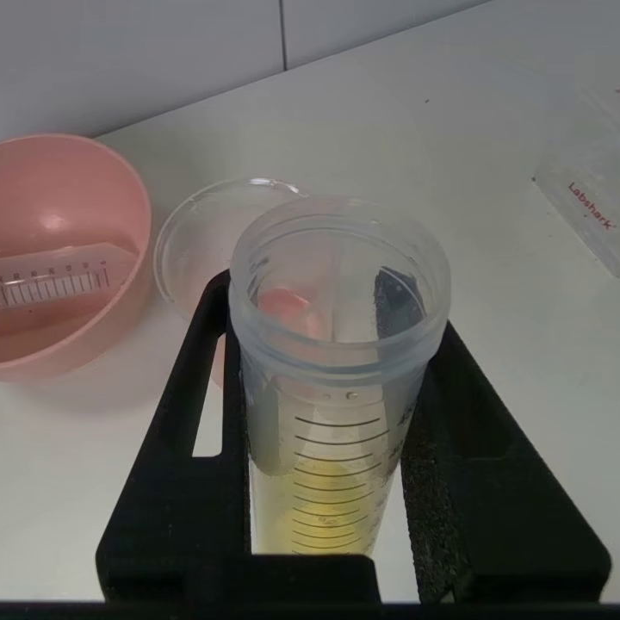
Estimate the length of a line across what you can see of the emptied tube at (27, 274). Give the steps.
Actual span ≈ 3.4 cm
Opposite edges: (25, 255), (33, 311)
Apparent span = √((33 − 25)² + (311 − 255)²) = 57 px
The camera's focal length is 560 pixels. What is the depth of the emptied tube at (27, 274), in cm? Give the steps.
Distance from the camera = focal length × actual span / apparent span = 560 × 3.4 / 57 = 33.4 cm
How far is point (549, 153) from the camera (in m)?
0.379
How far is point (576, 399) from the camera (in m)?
0.304
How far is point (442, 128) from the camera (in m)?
0.400
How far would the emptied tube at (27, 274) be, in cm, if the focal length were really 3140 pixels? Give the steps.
Distance from the camera = focal length × actual span / apparent span = 3140 × 3.4 / 57 = 187.3 cm
